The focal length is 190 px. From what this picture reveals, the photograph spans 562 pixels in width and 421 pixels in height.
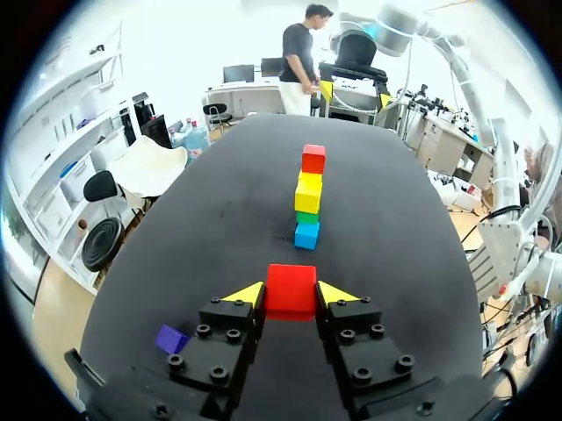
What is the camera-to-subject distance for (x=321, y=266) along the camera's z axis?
25.1 centimetres

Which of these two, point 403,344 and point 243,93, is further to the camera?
point 243,93

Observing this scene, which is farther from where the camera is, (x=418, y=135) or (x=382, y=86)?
(x=418, y=135)

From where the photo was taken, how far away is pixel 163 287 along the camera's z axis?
212mm

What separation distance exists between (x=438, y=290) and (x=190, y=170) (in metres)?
0.59

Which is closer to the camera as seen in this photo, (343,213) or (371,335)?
(371,335)

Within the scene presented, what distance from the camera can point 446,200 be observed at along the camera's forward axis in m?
1.47

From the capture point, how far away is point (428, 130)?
59.17 inches

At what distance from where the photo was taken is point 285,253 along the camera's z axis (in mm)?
267

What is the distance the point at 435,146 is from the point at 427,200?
1738mm

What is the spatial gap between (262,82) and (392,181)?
9.432ft

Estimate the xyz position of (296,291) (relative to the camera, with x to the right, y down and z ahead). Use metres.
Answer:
(0.004, 0.045, 0.102)

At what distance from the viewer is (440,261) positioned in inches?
9.59

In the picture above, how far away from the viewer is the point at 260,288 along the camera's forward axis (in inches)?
3.84

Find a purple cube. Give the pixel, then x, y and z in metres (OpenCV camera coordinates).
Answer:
(171,339), at (-0.132, 0.141, 0.139)

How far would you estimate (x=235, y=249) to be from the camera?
0.880 ft

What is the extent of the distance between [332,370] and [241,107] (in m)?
3.77

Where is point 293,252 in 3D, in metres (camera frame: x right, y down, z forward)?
(0.006, 0.055, 0.268)
